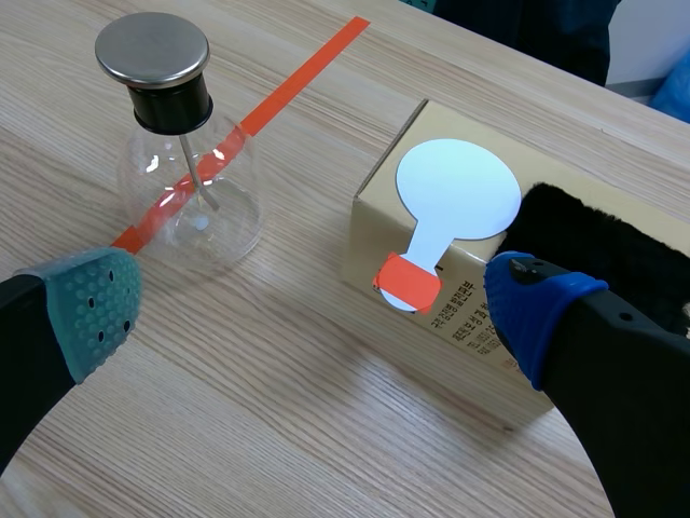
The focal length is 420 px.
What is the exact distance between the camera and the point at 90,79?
1.283 feet

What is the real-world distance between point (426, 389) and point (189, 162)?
0.680 feet

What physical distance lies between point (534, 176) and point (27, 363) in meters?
0.246

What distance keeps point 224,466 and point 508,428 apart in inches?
7.25

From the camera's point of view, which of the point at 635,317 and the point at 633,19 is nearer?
the point at 635,317

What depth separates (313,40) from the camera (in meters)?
0.447

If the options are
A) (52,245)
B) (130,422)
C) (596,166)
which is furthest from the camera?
(596,166)

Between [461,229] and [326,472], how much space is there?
168 mm

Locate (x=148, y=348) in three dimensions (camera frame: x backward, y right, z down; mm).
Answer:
(-282, -137, 62)

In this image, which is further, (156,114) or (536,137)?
(536,137)

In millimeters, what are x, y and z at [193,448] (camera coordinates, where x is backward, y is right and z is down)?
(-257, -97, 118)

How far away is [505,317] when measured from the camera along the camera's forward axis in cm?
10.2

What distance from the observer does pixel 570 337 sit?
0.083m

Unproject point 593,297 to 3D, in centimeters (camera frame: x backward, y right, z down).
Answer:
(-8.1, 4.7, 0.8)

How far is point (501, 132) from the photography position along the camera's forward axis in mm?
408

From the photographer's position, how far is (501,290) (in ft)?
0.337

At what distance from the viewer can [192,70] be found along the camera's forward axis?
0.629ft

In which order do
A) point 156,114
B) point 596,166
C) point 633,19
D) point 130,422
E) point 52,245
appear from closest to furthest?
point 156,114
point 130,422
point 52,245
point 596,166
point 633,19

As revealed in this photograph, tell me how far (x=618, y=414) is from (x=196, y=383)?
25.8 cm

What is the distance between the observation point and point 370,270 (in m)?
0.283

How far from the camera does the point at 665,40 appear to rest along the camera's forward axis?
4.437 ft

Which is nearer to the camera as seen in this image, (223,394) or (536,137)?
(223,394)
